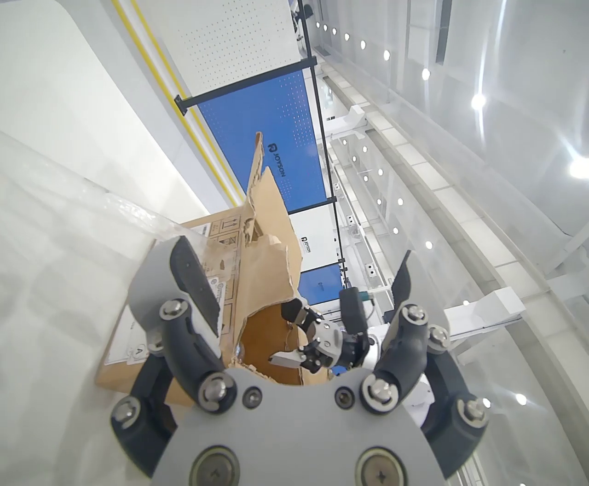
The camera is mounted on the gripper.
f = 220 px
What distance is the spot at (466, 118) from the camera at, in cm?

492.6 centimeters.

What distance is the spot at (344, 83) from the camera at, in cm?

872.7 centimeters.

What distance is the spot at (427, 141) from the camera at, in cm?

612.4 centimeters.

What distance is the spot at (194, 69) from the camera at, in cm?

163.7 centimeters.

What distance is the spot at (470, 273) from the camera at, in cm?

506.2 centimeters.

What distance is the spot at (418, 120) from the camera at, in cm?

627.5 centimeters.

